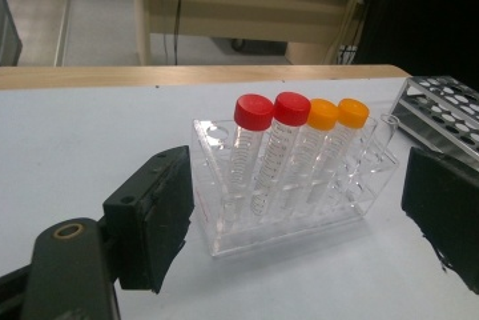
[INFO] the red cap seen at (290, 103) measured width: 0.7 inches
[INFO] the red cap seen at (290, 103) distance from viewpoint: 6.4 inches
